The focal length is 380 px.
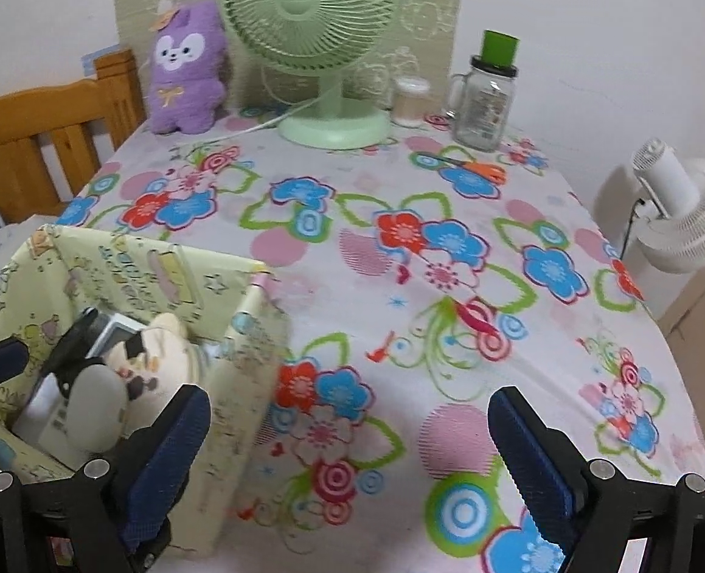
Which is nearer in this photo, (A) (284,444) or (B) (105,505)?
(B) (105,505)

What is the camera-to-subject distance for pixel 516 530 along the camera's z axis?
18.5 centimetres

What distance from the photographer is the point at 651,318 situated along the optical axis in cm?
31.5

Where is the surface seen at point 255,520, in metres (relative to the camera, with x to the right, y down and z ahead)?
(-0.057, 0.139, 0.186)

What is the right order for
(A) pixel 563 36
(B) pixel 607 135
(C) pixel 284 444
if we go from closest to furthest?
(C) pixel 284 444 → (A) pixel 563 36 → (B) pixel 607 135

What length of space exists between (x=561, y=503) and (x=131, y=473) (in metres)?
0.093

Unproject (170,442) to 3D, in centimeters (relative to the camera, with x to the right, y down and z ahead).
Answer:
(-4.5, 3.8, 7.9)

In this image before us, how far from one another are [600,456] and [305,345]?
0.244 metres

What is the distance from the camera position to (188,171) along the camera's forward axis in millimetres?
435

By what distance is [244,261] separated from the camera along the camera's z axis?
19.4cm

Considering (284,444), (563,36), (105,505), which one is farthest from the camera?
(563,36)

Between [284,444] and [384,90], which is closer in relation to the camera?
[284,444]

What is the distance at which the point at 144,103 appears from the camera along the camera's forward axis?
0.566 m

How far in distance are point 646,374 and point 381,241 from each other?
29.6 cm

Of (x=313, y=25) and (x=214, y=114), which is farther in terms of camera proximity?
(x=214, y=114)

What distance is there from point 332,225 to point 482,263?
0.152m

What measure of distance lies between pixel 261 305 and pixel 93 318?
0.164 metres

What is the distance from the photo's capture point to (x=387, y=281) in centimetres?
32.3

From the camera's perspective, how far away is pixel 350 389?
0.830 feet

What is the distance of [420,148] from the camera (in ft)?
1.669

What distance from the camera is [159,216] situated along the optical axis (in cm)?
37.2

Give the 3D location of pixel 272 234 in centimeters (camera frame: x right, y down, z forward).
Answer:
(-7.8, -5.1, 35.8)

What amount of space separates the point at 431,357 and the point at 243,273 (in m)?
0.154
